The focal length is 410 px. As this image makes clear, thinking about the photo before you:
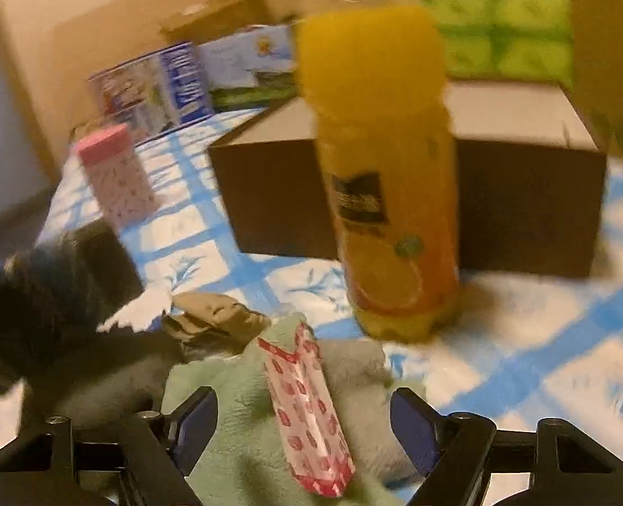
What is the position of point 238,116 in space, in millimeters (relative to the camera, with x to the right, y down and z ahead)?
(-179, -340, 991)

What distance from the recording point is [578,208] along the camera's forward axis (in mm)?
267

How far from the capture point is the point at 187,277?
1.376ft

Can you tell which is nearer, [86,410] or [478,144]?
[86,410]

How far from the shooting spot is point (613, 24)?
0.37 metres

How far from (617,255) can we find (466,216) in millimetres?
165

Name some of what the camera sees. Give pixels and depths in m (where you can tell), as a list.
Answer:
- grey soft cloth (92, 389): 0.231 m
- narrow pink-and-white patterned packet (305, 405)
- pale green fleece cloth (226, 395)

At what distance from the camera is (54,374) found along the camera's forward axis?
0.23 metres

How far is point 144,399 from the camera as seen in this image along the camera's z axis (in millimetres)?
230

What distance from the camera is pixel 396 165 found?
0.23 meters

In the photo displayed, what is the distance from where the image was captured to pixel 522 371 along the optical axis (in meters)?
0.24

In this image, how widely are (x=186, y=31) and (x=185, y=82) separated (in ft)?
2.09

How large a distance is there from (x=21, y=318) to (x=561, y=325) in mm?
367

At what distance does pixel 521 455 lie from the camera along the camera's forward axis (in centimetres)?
7.5

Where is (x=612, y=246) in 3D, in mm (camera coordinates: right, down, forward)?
(287, -14, 328)

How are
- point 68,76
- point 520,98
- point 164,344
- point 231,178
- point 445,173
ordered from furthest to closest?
point 68,76 > point 520,98 > point 231,178 > point 164,344 > point 445,173

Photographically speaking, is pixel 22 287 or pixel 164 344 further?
pixel 164 344

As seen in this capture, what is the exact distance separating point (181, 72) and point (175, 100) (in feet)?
0.25
